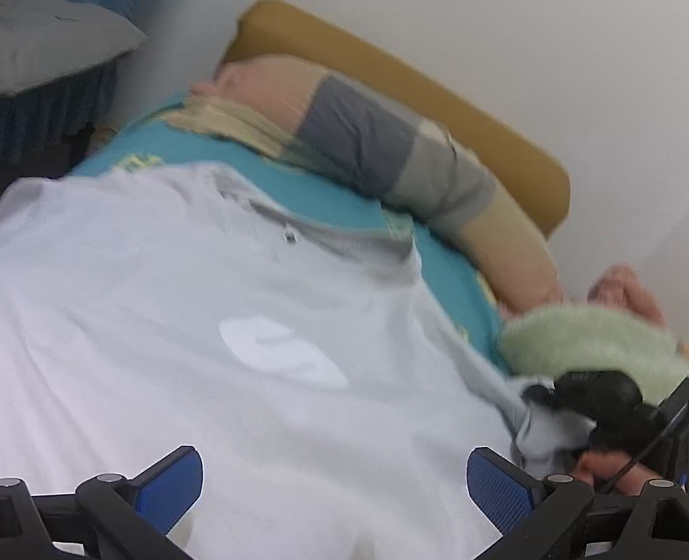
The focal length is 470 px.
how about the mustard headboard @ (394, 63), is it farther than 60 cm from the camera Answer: yes
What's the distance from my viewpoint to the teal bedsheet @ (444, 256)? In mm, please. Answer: 667 mm
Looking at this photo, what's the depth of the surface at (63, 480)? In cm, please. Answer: 18.0 cm
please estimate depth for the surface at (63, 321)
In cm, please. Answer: 24.9 cm
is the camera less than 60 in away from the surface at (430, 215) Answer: yes
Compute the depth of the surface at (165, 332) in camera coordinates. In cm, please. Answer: 27.7 cm
